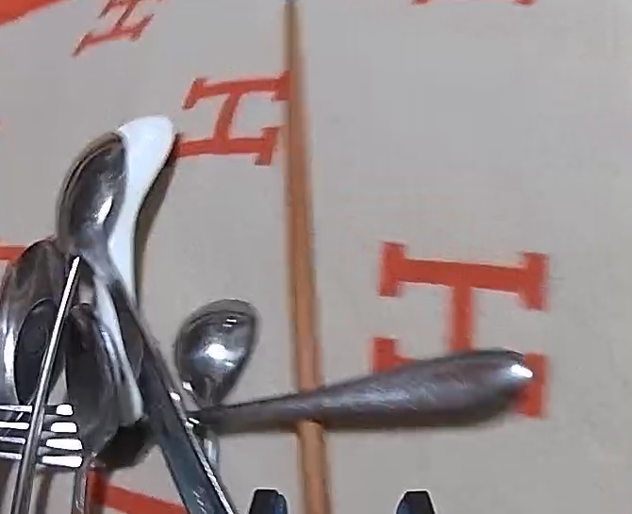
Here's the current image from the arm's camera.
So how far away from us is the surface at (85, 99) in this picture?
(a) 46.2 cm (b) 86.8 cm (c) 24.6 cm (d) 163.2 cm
(c)
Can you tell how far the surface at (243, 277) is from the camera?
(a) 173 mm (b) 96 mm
(a)
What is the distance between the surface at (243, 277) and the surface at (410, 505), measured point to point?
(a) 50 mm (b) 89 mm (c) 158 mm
(b)
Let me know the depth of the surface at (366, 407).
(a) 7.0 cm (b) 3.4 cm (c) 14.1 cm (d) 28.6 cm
(c)
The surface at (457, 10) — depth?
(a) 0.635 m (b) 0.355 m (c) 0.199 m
(c)
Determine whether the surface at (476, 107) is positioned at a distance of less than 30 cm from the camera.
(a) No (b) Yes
(b)
